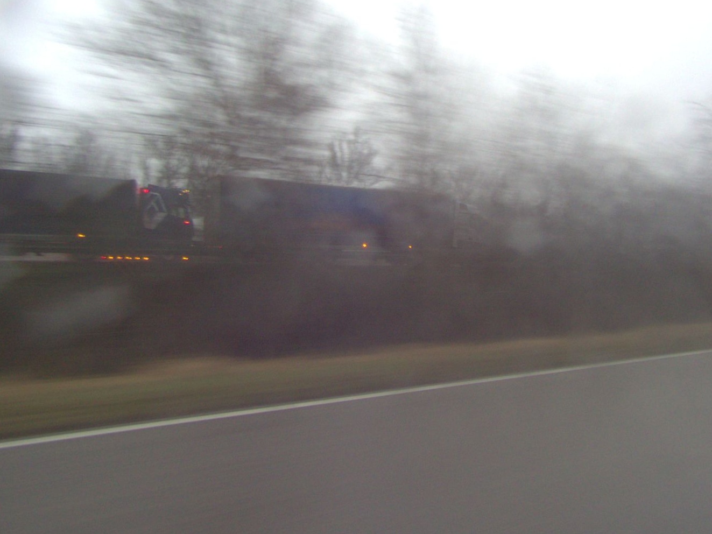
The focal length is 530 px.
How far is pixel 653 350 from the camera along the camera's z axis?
29.1 ft

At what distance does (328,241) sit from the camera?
1110cm

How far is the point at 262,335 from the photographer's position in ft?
34.0

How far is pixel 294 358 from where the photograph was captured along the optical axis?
8.72 metres

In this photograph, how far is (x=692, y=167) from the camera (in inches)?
761

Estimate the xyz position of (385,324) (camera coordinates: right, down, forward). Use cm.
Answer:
(67, 126, 1211)

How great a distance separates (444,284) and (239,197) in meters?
4.97

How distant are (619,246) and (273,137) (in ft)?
34.6

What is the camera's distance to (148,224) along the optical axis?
11576mm

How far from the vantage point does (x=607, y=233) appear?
15618mm

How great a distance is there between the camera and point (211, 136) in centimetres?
1055

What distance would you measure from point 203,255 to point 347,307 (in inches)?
137

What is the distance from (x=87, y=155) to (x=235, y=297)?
4334mm

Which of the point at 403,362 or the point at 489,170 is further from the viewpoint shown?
the point at 489,170

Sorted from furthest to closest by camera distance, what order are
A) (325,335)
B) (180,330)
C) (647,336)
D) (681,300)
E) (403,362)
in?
(681,300)
(325,335)
(647,336)
(180,330)
(403,362)

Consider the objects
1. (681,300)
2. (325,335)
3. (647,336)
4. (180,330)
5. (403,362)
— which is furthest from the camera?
(681,300)

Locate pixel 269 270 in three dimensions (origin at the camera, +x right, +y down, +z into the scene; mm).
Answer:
(-1891, 70, 11575)

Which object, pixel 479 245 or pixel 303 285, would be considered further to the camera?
pixel 479 245

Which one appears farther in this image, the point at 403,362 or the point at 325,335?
the point at 325,335

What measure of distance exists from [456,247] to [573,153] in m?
5.54

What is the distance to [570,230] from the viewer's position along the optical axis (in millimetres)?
14828

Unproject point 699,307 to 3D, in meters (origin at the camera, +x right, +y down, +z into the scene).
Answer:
(11.29, 1.28, 17.22)

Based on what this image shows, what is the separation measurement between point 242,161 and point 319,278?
105 inches
